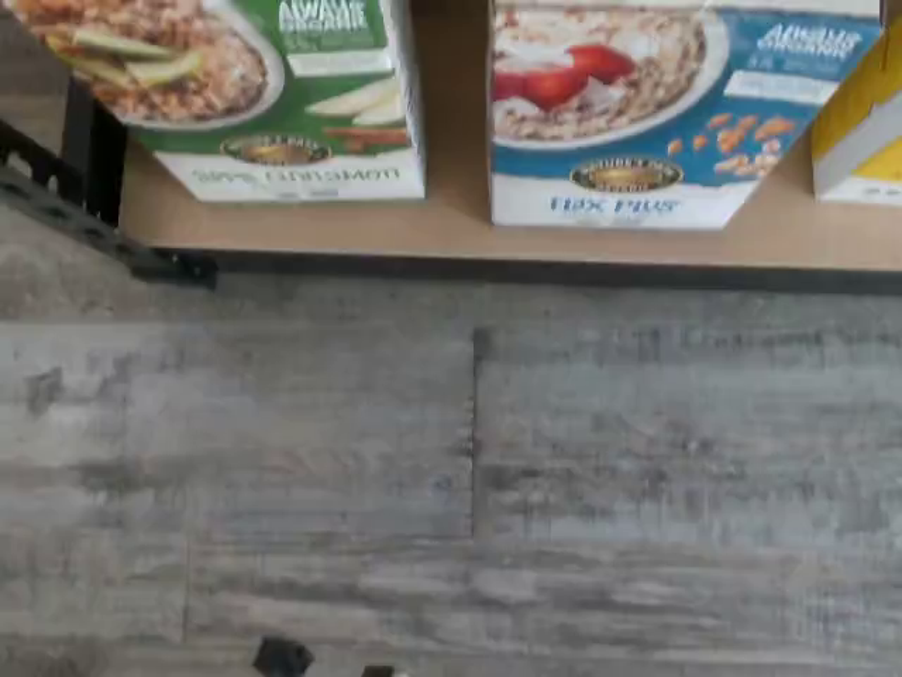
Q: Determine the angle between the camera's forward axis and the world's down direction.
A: 8 degrees
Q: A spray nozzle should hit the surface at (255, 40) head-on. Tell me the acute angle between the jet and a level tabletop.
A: 4 degrees
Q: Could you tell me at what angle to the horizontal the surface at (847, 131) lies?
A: 89 degrees
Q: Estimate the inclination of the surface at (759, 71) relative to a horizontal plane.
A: 85 degrees
